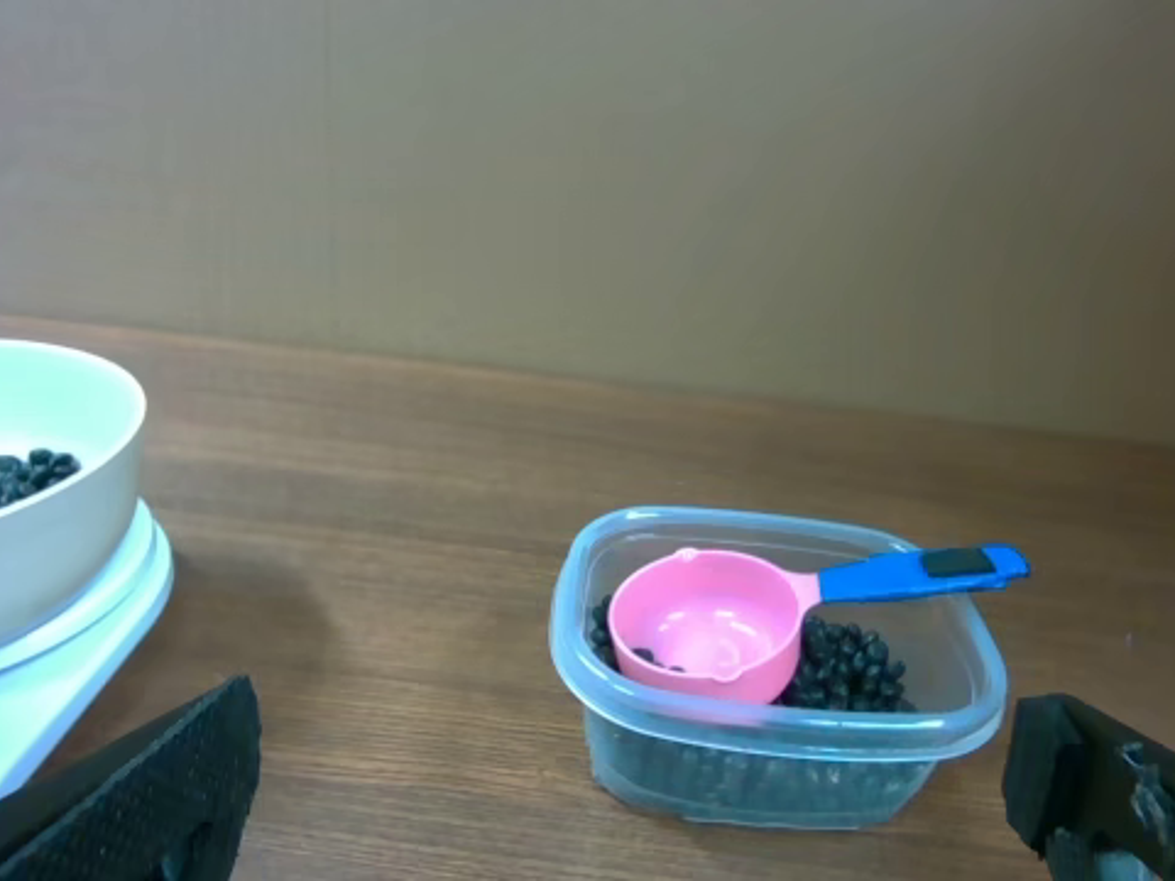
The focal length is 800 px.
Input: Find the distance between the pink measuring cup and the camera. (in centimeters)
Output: 32.0
